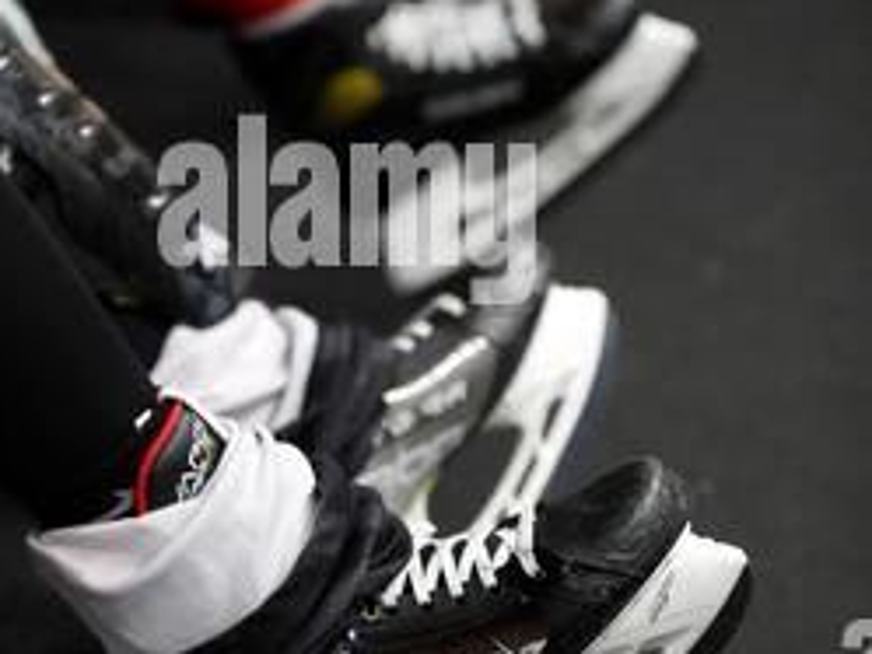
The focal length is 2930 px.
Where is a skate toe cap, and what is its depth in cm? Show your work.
Pixel: (621, 519)
Endpoints: (548, 547), (688, 498)
Size in the image = √((688 − 548)² + (547 − 498)²) = 148 px
Real size ≈ 8.5 cm
Distance from the camera = focal length × real size / size in the image = 2930 × 8.5 / 148 = 168.3 cm
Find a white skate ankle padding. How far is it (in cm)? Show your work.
Pixel: (187, 554)
Endpoints: (82, 620), (313, 477)
Size in the image = √((313 − 82)² + (620 − 477)²) = 272 px
Real size ≈ 14.8 cm
Distance from the camera = focal length × real size / size in the image = 2930 × 14.8 / 272 = 159.4 cm
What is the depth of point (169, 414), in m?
1.60
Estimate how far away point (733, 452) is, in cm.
199.9
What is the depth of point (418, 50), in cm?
226.2
